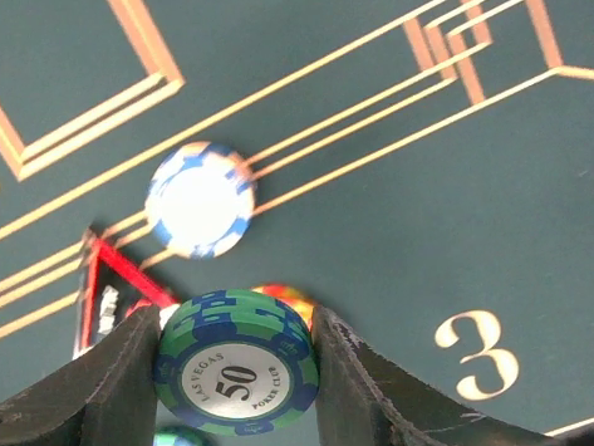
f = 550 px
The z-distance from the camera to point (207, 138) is 21.1 centimetres.
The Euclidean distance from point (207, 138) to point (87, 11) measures 6.3 centimetres.
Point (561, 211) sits 21.9 centimetres from the camera.
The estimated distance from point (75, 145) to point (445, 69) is 14.2 centimetres.
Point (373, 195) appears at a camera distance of 21.8 centimetres.
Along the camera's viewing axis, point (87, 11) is 19.7 centimetres out.
